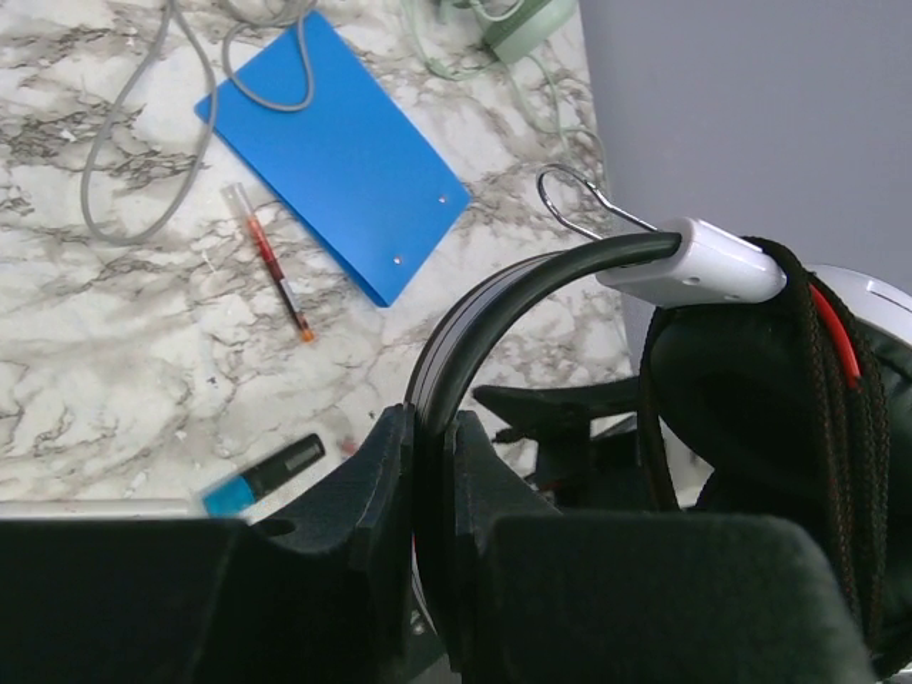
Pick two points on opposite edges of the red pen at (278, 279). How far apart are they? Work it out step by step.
Actual span ≈ 14.2 cm
Edges: (231, 185), (309, 340)
Span in pixels = sqrt((309 - 231)^2 + (340 - 185)^2) = 174 px
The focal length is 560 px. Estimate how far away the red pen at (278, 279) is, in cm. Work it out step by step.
Distance = focal length * actual span / span in pixels = 560 * 14.2 / 174 = 45.7 cm
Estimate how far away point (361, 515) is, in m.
0.076
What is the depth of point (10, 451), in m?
0.356
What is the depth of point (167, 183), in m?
0.420
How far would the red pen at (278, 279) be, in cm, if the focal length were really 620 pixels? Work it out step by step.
Distance = focal length * actual span / span in pixels = 620 * 14.2 / 174 = 50.6 cm
